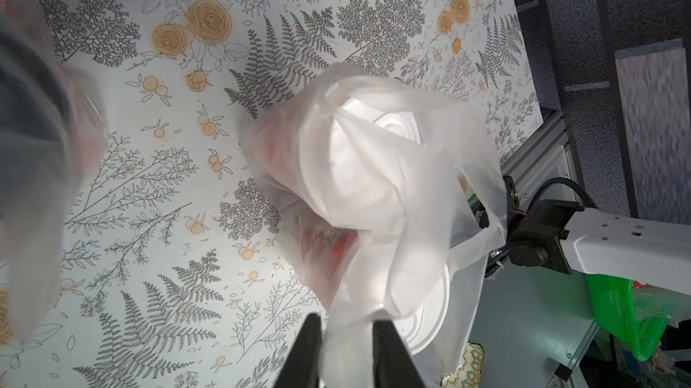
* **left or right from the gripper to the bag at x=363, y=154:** Right
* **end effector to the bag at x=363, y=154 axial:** 0.079 m
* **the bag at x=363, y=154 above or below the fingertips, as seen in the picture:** Above
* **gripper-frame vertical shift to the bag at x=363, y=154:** 0.020 m up
